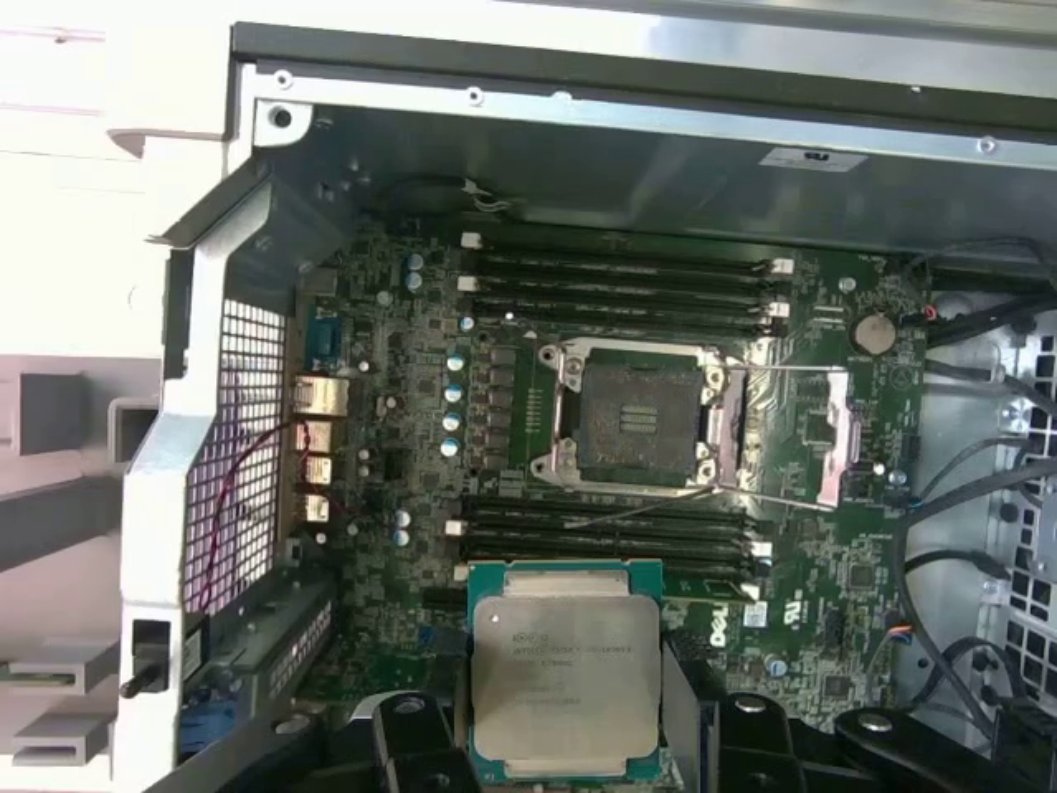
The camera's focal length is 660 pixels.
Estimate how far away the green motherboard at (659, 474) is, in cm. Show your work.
Actual size ≈ 29.0 cm
Opposite edges: (334, 460), (906, 486)
Size in the image = √((906 - 334)² + (486 - 460)²) = 573 px
Distance from the camera = focal length × actual size / size in the image = 660 × 29.0 / 573 = 33.4 cm
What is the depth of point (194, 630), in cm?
18.8
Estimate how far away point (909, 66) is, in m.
0.347
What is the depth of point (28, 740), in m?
0.317
